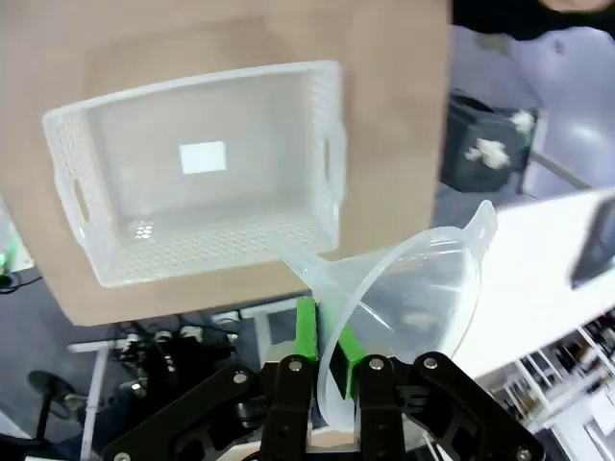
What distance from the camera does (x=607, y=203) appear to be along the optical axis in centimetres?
63.2

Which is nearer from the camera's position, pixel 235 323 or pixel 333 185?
pixel 333 185

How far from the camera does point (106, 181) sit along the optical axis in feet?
1.218

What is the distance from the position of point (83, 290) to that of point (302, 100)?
41.1 cm

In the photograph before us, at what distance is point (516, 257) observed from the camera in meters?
0.644

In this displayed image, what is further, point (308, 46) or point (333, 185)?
point (333, 185)

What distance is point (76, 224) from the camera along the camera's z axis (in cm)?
31.8

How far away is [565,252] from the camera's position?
2.274 ft

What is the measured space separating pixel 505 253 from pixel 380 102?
0.430m

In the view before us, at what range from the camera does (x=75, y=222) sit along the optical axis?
1.040 ft

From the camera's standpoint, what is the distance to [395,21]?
345mm

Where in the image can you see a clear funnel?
(423, 297)

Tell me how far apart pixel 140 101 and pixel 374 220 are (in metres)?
0.347

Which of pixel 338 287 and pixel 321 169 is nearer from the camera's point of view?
pixel 338 287

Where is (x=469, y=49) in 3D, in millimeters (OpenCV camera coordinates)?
(661, -771, 1187)

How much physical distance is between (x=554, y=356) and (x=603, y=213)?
10.951ft

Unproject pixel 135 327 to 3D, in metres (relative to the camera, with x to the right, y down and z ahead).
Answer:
(-0.934, 0.495, 1.684)

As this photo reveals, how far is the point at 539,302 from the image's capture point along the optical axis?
77.5cm
